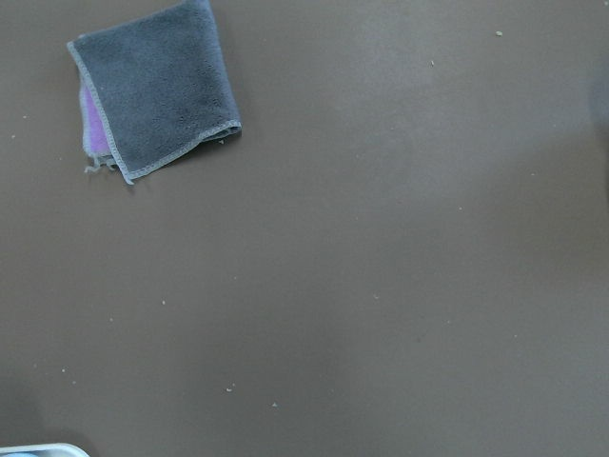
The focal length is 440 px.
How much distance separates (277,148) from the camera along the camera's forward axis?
1.158ft

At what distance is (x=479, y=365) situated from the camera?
31.3 cm

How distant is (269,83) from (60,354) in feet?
0.90

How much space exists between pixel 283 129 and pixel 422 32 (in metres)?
0.14

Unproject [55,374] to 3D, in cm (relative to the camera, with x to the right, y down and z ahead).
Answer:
(-19.7, 11.6, 34.5)

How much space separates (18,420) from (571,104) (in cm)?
49.2

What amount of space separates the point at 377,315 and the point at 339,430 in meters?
0.09

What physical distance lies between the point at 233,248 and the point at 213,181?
58 mm

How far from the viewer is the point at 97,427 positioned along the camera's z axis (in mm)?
336

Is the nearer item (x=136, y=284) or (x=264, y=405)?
(x=264, y=405)

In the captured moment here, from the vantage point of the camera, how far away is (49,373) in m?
0.35

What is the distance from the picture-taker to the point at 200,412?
0.33 meters

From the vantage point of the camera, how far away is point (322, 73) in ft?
1.18

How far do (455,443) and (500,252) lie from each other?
0.14 m

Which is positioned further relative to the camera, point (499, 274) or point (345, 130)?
point (345, 130)

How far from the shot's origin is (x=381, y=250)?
0.33 m

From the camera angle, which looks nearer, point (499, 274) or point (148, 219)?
point (499, 274)

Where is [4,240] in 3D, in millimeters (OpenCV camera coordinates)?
(-252, 11, 367)

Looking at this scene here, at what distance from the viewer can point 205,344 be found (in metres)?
0.34

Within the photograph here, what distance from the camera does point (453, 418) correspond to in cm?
31.0

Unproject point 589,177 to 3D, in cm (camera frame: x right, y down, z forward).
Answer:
(20.9, -3.7, 32.4)
